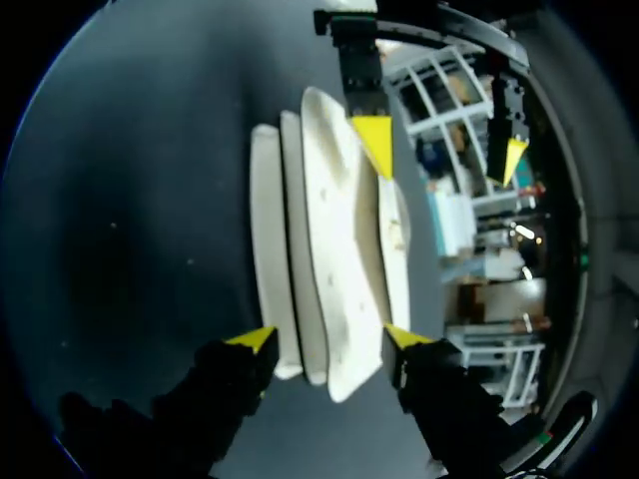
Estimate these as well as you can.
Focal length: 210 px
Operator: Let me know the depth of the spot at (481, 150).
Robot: About 75.3 in.
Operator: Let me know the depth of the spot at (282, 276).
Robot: About 5.7 in.
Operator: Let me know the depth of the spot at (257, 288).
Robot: About 5.5 in.
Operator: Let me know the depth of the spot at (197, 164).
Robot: About 4.5 in.
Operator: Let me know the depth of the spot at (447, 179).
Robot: About 96.9 in.
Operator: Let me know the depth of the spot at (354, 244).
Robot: About 5.3 in.
